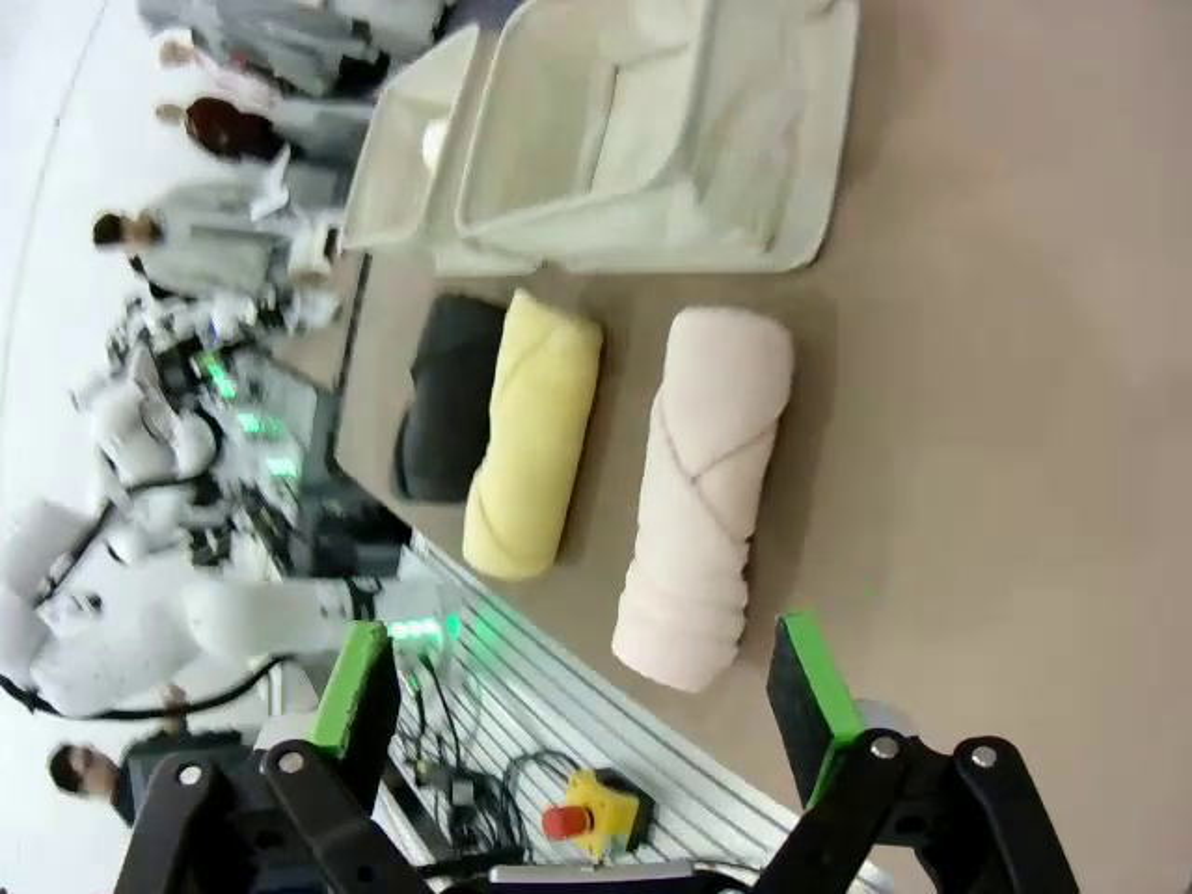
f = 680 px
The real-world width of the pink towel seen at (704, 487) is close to 6.8 centimeters.
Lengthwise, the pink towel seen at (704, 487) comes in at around 21.5 centimeters.
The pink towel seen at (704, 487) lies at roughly 36.2 centimeters from the camera.
